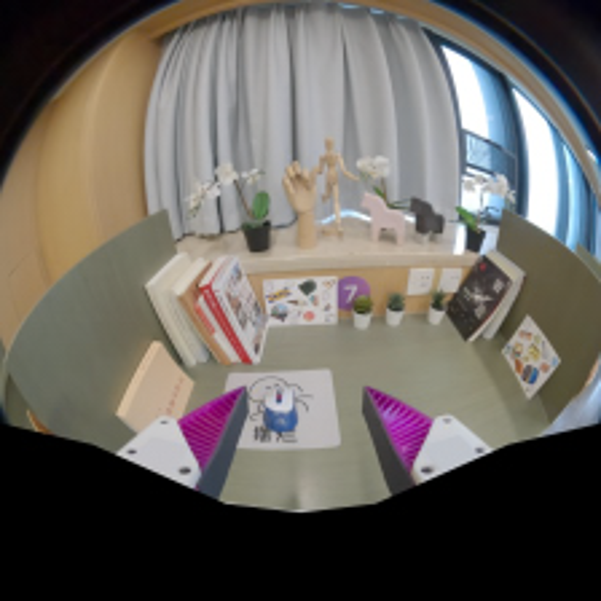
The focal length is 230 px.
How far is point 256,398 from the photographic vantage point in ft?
1.635

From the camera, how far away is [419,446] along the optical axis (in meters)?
0.077

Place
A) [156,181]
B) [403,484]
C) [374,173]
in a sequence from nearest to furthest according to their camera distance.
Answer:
[403,484], [374,173], [156,181]

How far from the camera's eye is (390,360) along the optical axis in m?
0.567

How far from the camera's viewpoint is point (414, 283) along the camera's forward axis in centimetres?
65.7

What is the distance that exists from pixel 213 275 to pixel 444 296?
65.9 cm

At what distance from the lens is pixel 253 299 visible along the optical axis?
658 mm

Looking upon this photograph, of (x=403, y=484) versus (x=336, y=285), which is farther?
(x=336, y=285)

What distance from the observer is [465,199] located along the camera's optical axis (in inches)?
40.34

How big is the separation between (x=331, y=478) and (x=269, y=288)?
51.6 cm

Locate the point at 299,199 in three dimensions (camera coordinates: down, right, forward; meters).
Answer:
(-0.268, -0.005, 0.592)

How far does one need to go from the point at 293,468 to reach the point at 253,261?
517 mm

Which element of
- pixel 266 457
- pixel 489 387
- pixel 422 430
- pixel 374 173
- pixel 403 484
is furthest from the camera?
pixel 374 173

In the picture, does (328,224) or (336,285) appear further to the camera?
(328,224)

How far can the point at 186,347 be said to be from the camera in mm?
559

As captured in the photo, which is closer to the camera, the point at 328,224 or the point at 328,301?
the point at 328,301

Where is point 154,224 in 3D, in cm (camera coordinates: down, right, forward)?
(-18.8, -36.5, 47.8)

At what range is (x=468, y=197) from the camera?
1011 millimetres

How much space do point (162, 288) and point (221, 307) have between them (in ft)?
0.496

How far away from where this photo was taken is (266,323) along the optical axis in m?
0.714

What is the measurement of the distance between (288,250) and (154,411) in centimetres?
54.8

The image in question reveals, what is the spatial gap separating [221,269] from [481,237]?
81.3 cm

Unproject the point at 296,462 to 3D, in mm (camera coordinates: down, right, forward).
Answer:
(308, -9, 364)
